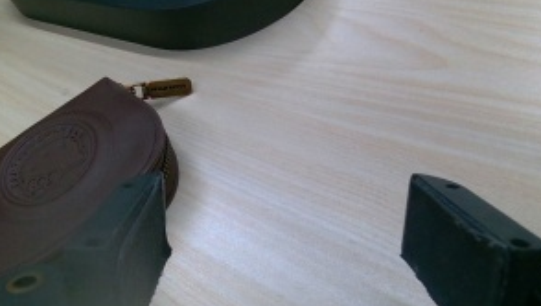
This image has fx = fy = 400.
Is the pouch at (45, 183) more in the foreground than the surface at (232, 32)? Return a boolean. true
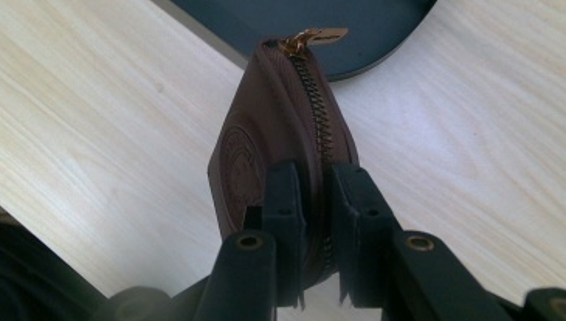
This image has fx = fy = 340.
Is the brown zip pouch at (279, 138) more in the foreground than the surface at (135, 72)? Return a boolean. true
